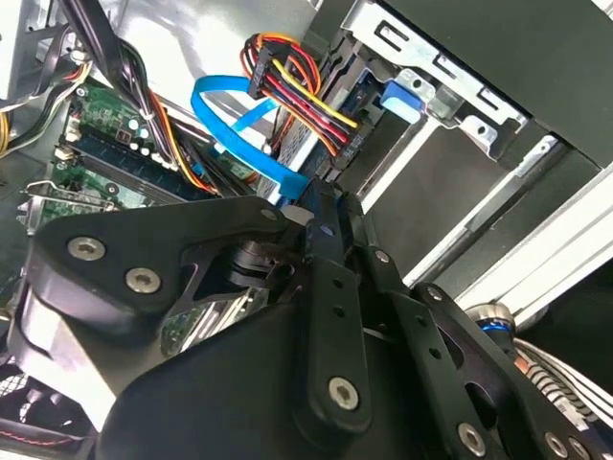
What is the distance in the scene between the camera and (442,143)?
261 millimetres

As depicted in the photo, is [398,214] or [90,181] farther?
[90,181]

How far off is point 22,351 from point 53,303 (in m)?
0.02

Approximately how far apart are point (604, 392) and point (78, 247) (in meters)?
0.70

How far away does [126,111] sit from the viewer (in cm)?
29.6

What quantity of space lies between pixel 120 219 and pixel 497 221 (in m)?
0.15

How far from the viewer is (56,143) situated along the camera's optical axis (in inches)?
11.70

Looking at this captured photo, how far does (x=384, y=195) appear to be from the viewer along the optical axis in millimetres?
313

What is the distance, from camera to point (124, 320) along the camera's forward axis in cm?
6.5

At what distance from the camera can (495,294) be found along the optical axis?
0.44 m

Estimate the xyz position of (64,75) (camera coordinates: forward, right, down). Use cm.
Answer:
(25.3, -16.2, -10.3)

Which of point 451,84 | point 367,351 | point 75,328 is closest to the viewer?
point 75,328

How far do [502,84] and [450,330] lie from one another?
0.293ft

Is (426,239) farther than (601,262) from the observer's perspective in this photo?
No

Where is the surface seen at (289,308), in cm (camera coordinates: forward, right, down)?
(8.5, -0.3, 1.8)

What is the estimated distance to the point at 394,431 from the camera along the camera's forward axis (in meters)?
0.07

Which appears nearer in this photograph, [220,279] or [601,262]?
[220,279]

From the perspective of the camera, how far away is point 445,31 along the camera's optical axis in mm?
124

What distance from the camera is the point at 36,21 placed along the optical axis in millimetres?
260

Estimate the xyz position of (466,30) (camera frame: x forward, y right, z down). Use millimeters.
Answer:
(124, 54, -65)

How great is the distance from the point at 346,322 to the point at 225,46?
270mm

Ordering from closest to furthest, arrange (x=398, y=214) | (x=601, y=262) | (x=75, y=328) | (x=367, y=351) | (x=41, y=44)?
1. (x=75, y=328)
2. (x=367, y=351)
3. (x=41, y=44)
4. (x=398, y=214)
5. (x=601, y=262)

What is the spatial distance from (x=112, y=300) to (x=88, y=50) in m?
0.19
